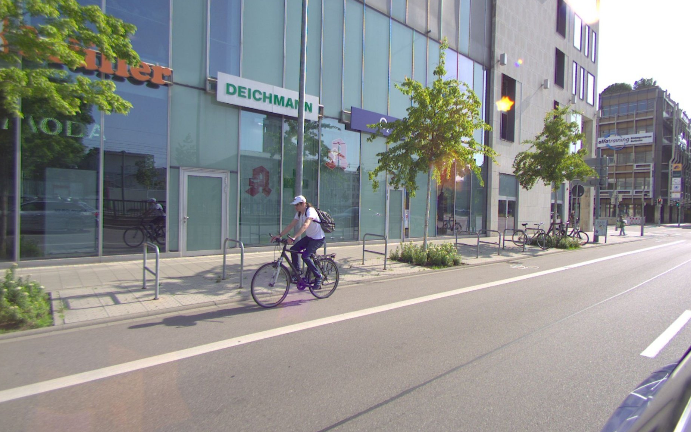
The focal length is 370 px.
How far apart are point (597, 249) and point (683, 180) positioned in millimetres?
56635

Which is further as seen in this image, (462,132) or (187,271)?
(462,132)

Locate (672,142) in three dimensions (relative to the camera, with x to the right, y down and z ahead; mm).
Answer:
(51463, -11167, 58103)

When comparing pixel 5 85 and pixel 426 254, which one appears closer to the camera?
pixel 5 85

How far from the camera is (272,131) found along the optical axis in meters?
16.5

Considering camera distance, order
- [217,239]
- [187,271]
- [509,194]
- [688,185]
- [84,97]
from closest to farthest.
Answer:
[84,97], [187,271], [217,239], [509,194], [688,185]

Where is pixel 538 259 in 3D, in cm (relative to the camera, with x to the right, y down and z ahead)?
(649, 142, 1249)

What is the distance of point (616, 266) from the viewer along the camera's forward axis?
11.1 meters

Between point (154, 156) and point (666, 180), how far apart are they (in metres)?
74.9

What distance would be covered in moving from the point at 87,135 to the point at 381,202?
33.1ft

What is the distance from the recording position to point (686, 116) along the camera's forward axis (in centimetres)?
5920

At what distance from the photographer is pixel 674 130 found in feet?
201

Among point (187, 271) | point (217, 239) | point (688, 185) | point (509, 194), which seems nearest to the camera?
point (187, 271)

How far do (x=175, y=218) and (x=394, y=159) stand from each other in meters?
6.38

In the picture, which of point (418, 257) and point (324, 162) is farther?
point (324, 162)

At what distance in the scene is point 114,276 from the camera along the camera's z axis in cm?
752

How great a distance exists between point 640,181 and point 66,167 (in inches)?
2922

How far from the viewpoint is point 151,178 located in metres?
9.68

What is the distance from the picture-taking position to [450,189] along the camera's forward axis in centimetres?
2229

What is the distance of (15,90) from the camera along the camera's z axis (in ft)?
17.0

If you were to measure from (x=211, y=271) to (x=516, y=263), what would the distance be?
8926 millimetres

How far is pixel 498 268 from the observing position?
10580 mm

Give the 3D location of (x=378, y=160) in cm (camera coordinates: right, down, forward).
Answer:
(95, -153, 1059)
